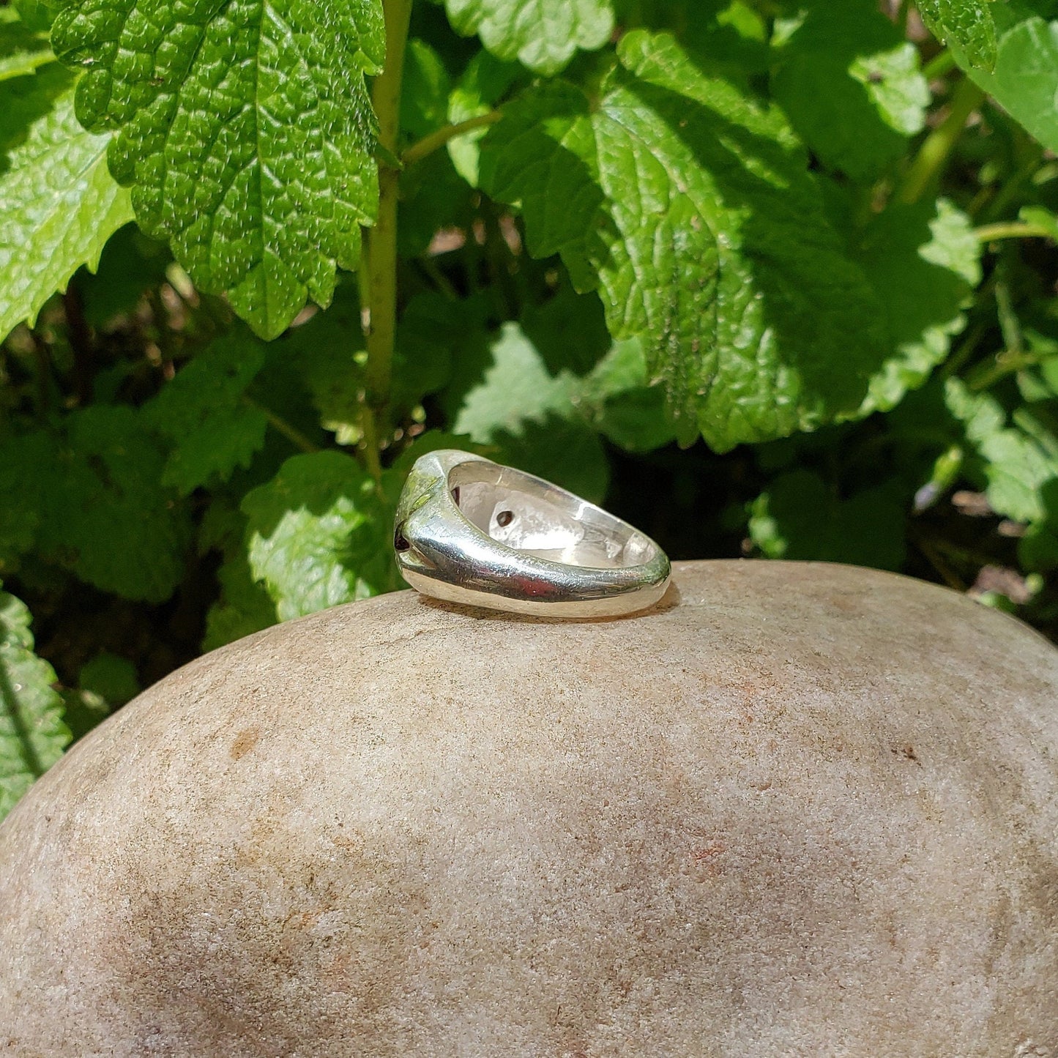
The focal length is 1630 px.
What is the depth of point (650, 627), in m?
0.143
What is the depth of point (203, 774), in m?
0.135
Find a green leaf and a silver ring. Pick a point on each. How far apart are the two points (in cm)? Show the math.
Green leaf: at (694, 241), depth ≈ 15.6 cm
Silver ring: at (518, 544), depth ≈ 15.7 cm
Offset in the image plane ≈ 3.4 cm
Depth offset = 15.7 - 15.6 = 0.1 cm
Straight-line distance = sqrt(offset in the image plane^2 + depth offset^2) = sqrt(3.4^2 + 0.1^2) = 3.4 cm
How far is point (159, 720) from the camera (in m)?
0.141
